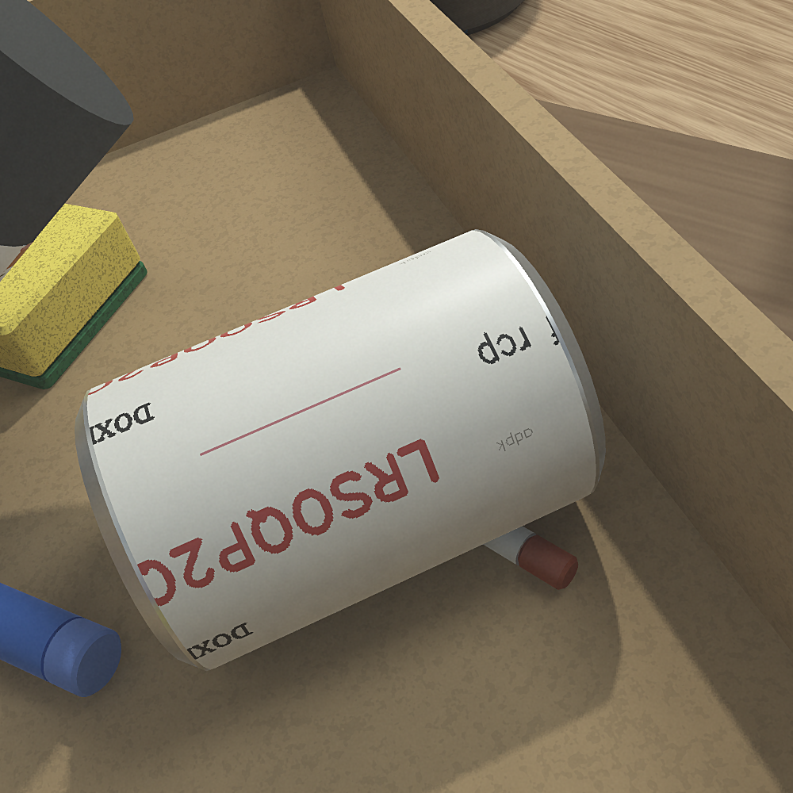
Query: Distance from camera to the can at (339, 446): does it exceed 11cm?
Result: yes
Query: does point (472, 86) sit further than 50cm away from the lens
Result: no
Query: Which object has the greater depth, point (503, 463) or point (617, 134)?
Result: point (617, 134)
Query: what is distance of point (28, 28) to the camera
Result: 20.6cm
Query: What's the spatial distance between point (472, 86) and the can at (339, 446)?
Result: 12.5cm
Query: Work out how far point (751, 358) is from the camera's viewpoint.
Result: 17.0cm
